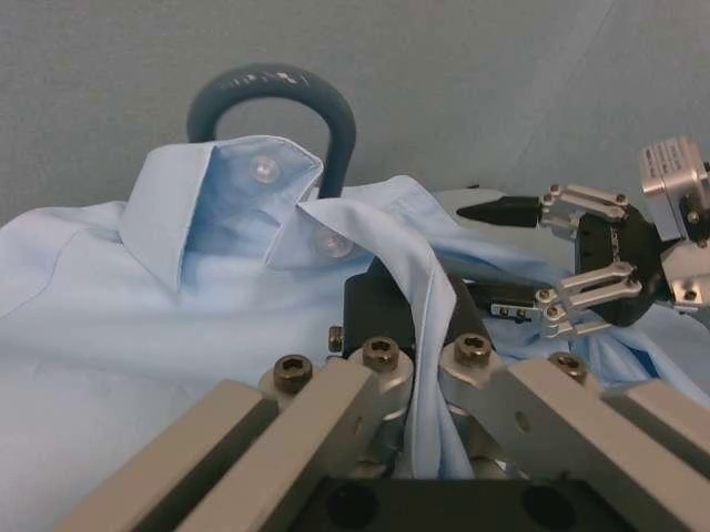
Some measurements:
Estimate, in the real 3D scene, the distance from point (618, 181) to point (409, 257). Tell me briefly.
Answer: Just about 533 mm.
